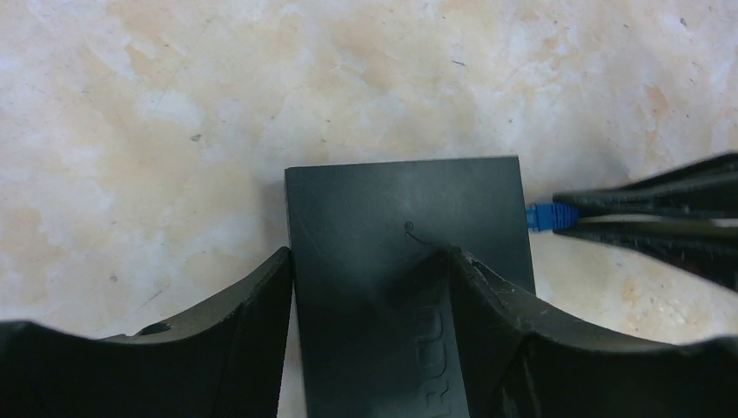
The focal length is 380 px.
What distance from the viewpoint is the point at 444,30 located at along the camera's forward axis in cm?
18.9

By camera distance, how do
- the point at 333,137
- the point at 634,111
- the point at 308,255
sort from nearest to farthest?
1. the point at 308,255
2. the point at 333,137
3. the point at 634,111

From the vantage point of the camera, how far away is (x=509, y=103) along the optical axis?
0.637 ft

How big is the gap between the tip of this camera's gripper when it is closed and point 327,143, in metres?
0.057

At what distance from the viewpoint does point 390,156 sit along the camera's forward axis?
0.176 metres

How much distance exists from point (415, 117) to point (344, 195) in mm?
63

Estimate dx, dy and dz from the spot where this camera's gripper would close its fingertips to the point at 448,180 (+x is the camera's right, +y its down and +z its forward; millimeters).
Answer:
(30, -31, 3)

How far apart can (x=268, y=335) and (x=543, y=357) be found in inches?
2.65

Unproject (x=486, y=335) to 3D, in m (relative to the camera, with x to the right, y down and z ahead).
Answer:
(0.029, 0.033, 0.097)

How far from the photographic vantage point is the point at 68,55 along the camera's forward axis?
0.149 m

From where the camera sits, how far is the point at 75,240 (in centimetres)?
14.3

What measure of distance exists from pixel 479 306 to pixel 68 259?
0.151 metres

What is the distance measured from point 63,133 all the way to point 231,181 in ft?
0.214

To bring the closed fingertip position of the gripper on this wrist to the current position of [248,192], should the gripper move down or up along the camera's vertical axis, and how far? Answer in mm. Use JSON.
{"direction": "up", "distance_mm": 27}

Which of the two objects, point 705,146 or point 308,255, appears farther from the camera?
point 705,146

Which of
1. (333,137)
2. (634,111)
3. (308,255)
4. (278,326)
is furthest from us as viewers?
(634,111)

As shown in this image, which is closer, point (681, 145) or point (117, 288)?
point (117, 288)

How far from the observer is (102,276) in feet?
0.473

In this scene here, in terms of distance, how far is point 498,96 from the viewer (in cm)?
19.3

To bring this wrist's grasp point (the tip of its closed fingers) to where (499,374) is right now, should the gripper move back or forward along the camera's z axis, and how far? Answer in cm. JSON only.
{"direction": "back", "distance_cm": 6.2}

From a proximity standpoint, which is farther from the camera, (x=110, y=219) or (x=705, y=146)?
(x=705, y=146)

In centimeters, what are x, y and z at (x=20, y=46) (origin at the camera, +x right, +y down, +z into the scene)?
(-13.8, -6.3, 14.5)

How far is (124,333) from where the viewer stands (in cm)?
14.4

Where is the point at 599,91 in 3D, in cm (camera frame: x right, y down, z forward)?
(12.6, -6.6, 20.9)

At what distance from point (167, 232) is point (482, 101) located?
0.158 meters

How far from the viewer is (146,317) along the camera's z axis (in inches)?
5.77

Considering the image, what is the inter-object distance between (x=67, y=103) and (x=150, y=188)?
4.6 cm
